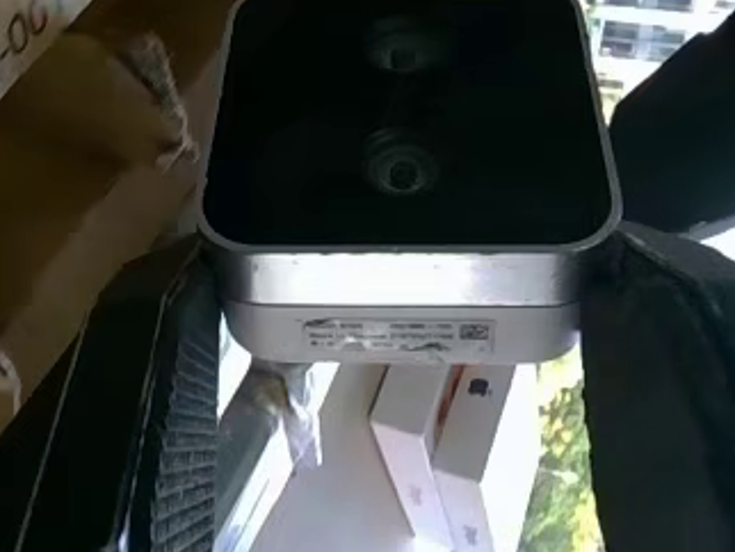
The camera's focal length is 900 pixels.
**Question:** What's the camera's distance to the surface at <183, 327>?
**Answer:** 0.080 m

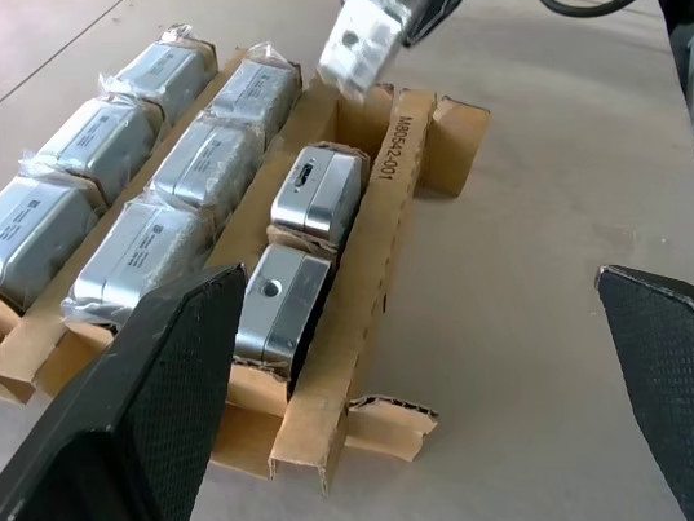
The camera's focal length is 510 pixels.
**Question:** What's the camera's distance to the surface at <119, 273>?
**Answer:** 0.157 m

